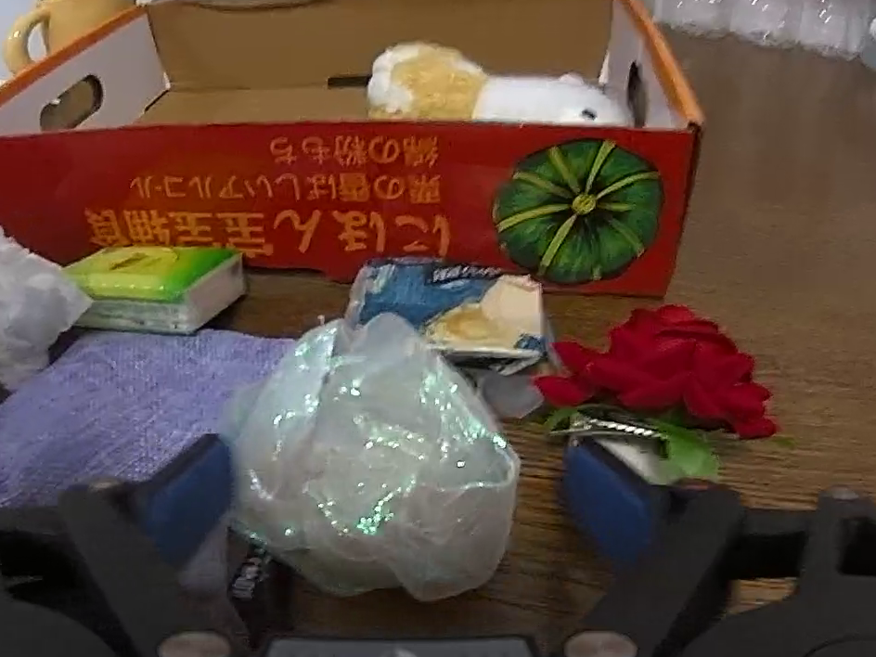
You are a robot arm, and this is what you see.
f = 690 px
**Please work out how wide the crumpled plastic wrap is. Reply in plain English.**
The width across the crumpled plastic wrap works out to 2.4 inches.

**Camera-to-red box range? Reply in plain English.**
The red box lies at roughly 9.9 inches from the camera.

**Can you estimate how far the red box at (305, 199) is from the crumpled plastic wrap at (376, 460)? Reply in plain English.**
Straight-line distance, the crumpled plastic wrap to the red box: 5.6 inches.

